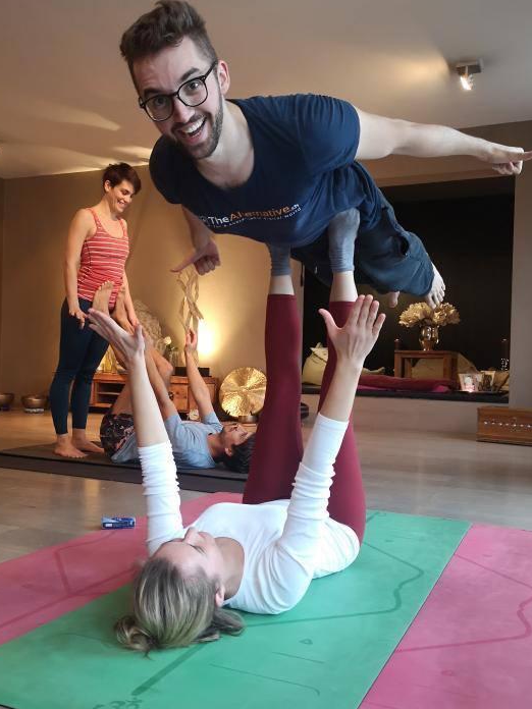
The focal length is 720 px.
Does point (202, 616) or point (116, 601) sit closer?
point (202, 616)

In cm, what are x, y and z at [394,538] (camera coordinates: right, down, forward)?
(43, 61, 239)

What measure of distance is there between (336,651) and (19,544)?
1197 mm

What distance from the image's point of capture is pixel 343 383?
1.56 m

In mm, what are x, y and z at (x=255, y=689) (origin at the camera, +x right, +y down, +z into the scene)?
(-19, 598, 1278)

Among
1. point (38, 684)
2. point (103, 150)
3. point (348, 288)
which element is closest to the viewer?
point (38, 684)

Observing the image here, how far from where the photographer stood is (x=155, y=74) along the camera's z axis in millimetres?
1510

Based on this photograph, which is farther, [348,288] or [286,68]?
[286,68]

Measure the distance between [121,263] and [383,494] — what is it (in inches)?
80.1

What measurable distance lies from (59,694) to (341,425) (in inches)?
29.7

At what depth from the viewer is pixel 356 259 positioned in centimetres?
242

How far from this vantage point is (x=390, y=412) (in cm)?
653

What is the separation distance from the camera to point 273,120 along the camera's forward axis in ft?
5.46

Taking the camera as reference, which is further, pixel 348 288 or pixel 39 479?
pixel 39 479

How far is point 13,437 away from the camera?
5027 millimetres

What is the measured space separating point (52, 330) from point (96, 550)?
6.25 m

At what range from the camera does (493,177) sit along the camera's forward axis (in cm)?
717

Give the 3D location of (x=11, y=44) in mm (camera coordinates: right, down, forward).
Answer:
(-1708, -2085, 4768)

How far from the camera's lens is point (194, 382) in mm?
3720

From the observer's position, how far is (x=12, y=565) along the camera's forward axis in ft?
6.48

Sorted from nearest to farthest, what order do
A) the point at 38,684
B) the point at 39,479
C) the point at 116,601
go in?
the point at 38,684 → the point at 116,601 → the point at 39,479

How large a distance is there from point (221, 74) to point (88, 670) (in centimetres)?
127

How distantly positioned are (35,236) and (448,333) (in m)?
4.86
